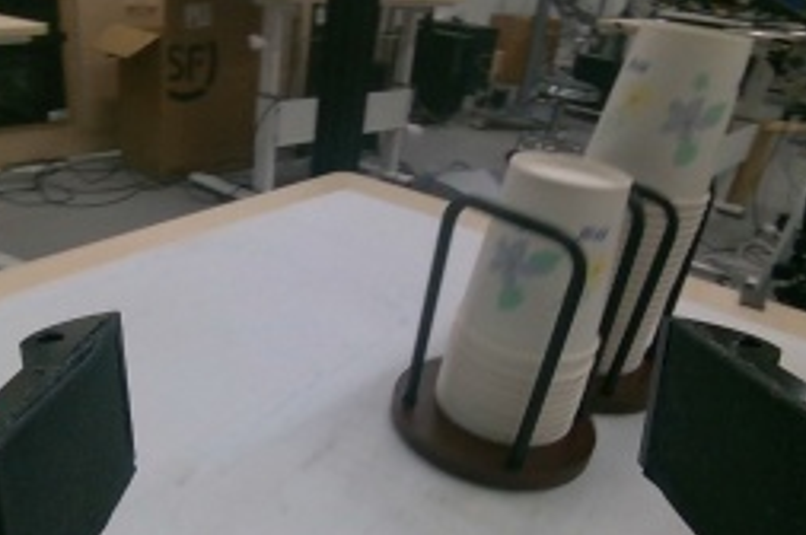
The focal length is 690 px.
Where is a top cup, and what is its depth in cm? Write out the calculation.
Position in the image: (661, 132)
Opposite edges: (613, 87), (729, 123)
Size in pixels = sqrt((729 - 613)^2 + (123 - 87)^2) = 121 px
Actual size: about 5.9 cm
Distance = focal length * actual size / size in pixels = 690 * 5.9 / 121 = 33.6 cm
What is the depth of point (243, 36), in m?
2.536
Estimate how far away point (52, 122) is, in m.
2.604
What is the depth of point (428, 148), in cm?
342.8
